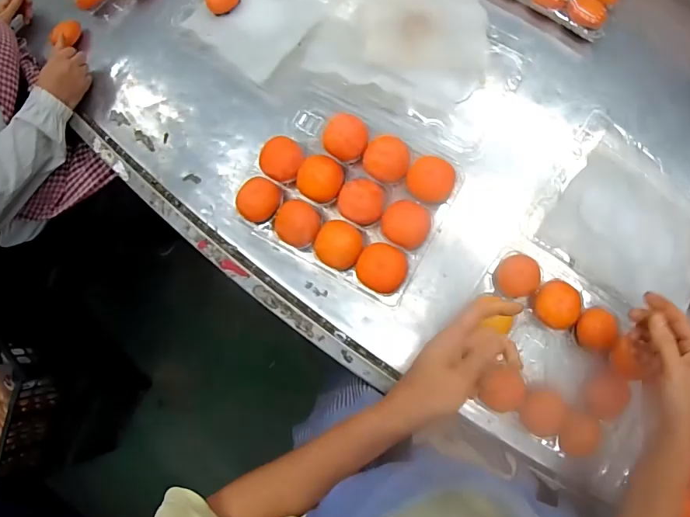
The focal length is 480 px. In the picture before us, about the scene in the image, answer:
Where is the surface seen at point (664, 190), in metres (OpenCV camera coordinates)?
(0.353, -0.079, 0.445)

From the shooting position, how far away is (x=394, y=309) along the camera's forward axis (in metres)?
0.510

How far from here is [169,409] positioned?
1372mm

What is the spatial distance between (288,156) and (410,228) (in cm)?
15.7

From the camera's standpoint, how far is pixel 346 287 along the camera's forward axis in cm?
52.5

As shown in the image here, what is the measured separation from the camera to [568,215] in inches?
19.26

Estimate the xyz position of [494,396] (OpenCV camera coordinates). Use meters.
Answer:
(0.151, 0.145, 0.467)

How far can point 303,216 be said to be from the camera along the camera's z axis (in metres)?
0.513

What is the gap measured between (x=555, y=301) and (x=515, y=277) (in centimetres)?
5.0

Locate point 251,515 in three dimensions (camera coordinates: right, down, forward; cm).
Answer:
(-8.5, 20.3, 34.1)

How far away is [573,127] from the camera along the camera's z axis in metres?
0.508

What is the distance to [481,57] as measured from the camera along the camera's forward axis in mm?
523

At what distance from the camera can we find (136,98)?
0.610 m

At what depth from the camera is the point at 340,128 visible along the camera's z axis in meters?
0.513
